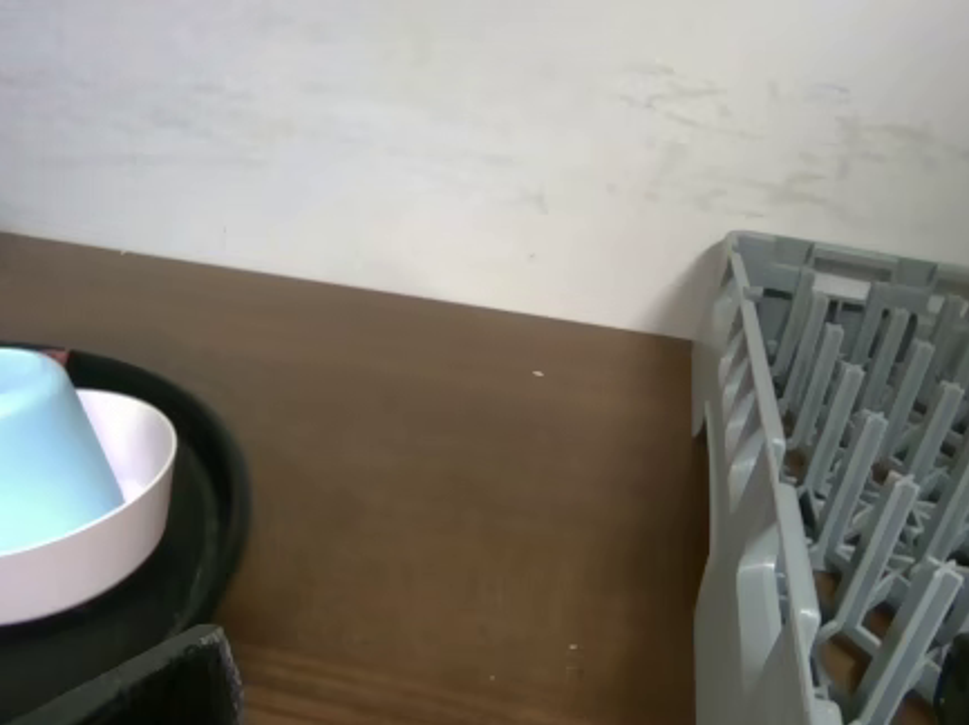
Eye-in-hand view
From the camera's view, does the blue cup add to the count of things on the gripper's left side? yes
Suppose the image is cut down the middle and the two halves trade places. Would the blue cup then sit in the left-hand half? no
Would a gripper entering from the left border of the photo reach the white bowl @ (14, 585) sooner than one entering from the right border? yes
